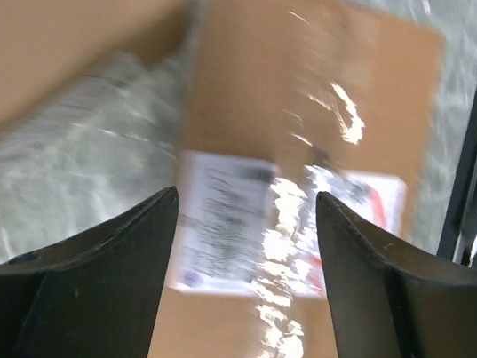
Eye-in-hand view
Are the gripper fingertips closer than 200 mm to the box at pixel column 315, row 84? Reply YES or NO.
Answer: YES
